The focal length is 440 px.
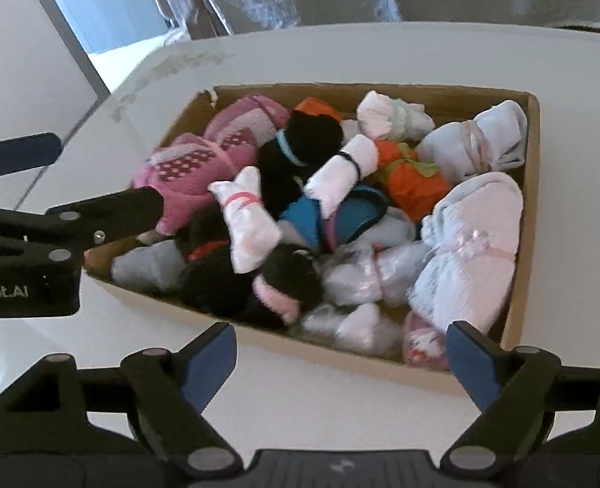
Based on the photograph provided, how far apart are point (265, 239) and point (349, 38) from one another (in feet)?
1.149

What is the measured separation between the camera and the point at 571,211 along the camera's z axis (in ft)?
0.924

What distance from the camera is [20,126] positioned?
1321 mm

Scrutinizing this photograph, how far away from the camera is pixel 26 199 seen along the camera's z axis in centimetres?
54.5

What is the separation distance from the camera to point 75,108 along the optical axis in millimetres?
1516

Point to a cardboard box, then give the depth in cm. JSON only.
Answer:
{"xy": [528, 239], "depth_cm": 23.1}

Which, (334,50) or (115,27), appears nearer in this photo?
(334,50)

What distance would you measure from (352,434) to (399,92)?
268 millimetres

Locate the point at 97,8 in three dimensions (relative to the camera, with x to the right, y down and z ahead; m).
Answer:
(-1.166, -1.293, 2.047)

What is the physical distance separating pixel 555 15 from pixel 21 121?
1.706 meters

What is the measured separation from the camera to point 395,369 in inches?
9.04

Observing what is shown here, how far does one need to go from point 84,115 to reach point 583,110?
5.604 ft

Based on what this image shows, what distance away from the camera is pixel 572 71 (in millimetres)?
365

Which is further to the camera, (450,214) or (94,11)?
(94,11)

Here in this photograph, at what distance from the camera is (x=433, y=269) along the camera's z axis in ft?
0.763

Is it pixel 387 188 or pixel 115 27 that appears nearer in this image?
pixel 387 188

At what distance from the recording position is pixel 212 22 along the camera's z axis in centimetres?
134.8

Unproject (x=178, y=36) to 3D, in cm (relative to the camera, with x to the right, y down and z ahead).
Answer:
(-62.8, -102.5, 199.0)
